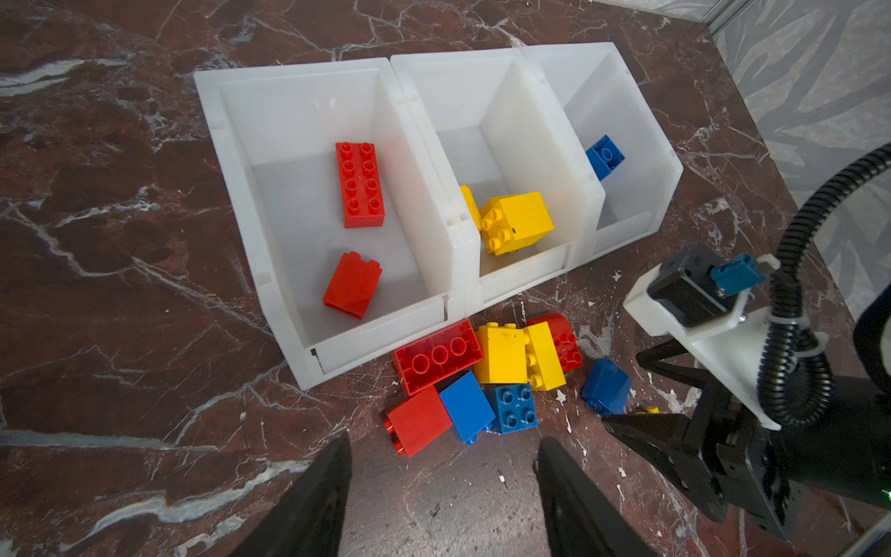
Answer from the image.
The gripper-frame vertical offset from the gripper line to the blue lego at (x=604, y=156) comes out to 46 mm up.
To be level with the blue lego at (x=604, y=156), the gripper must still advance 283 mm.
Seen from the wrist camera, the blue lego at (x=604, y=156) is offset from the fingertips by 173 mm right.
